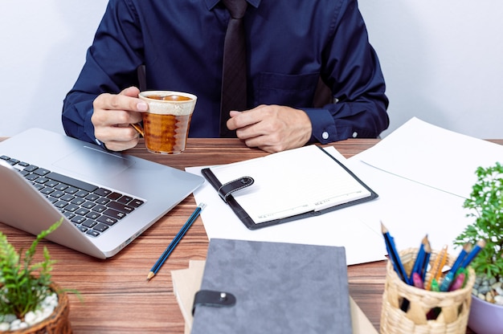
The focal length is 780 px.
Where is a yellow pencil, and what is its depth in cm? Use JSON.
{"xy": [437, 267], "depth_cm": 76.8}
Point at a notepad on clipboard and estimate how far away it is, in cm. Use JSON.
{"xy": [286, 185], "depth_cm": 104.3}
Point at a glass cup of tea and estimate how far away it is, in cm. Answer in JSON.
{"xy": [166, 120], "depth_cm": 99.4}
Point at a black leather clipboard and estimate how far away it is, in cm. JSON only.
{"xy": [289, 218], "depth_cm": 97.8}
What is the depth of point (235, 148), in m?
1.21
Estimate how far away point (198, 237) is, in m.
0.95
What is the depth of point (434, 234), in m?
0.96
